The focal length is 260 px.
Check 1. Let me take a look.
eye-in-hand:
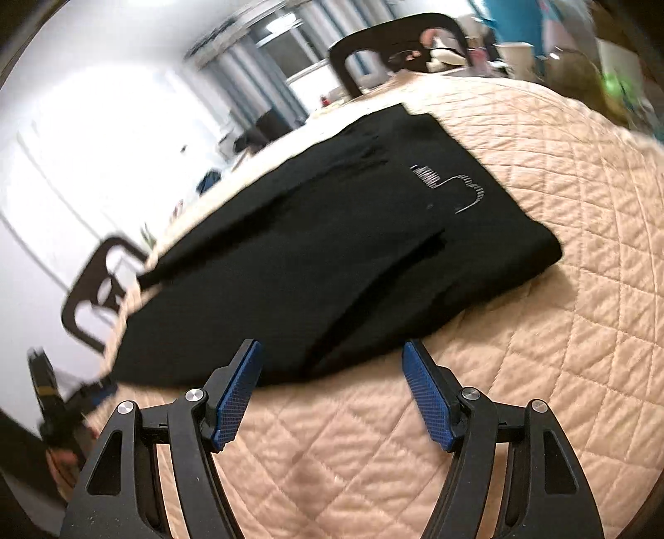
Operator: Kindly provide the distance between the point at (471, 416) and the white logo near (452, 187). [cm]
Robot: About 14.2cm
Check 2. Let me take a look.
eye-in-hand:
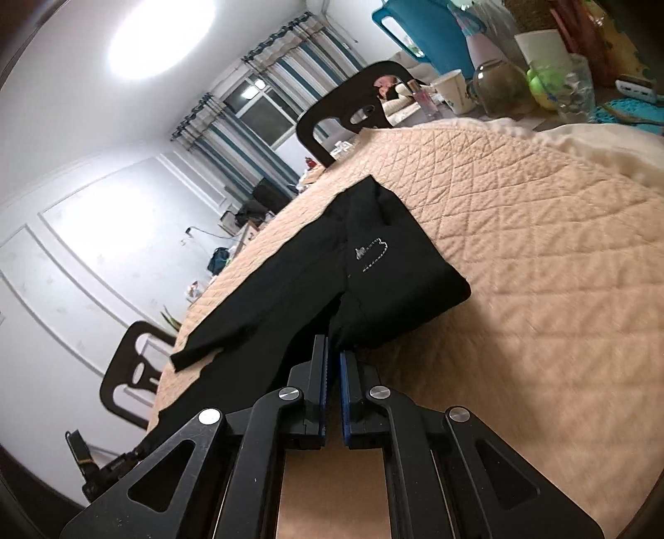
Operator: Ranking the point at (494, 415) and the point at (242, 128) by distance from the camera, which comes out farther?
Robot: The point at (242, 128)
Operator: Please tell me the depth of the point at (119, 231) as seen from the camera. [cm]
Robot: About 175.2cm
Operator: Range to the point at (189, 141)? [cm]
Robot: About 351.0cm
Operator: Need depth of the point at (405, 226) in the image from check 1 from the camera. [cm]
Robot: About 15.4cm
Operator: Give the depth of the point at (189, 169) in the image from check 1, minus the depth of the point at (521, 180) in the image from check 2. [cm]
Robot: 210.9cm
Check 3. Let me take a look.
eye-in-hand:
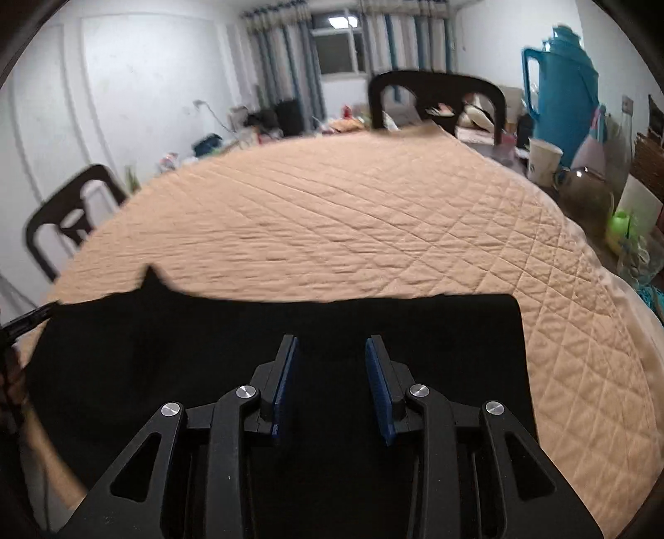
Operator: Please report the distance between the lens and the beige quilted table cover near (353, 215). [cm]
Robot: About 28.8cm
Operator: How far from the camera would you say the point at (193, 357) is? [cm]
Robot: About 17.5cm
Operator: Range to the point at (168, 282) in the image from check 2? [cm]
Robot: About 201.4cm
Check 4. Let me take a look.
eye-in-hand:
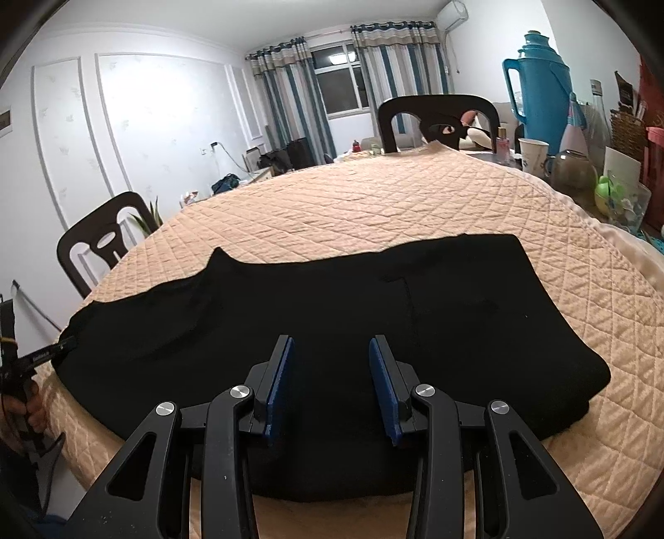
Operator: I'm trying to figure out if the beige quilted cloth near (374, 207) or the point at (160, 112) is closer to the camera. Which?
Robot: The beige quilted cloth near (374, 207)
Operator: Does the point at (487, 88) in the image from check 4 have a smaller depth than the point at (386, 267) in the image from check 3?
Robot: No
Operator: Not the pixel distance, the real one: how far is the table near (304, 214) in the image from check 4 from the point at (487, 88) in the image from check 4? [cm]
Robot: About 353.0cm
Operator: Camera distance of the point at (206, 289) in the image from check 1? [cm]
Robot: About 25.5cm
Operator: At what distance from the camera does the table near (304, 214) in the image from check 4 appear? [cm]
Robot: About 39.5cm
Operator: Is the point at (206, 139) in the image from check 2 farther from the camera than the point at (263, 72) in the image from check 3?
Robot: Yes
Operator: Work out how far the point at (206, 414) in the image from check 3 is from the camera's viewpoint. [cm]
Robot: About 6.8cm
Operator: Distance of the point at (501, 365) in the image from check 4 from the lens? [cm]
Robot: About 11.3cm
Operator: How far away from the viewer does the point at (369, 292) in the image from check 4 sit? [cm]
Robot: About 19.1cm
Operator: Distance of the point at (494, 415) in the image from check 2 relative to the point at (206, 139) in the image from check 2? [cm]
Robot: About 480.2cm
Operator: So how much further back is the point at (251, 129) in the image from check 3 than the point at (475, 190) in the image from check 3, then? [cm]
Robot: About 234.9cm
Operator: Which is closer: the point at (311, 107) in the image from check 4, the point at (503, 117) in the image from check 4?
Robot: The point at (503, 117) in the image from check 4
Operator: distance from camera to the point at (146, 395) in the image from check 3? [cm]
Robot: About 15.1cm
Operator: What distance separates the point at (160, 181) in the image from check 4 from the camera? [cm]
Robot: About 169.2cm
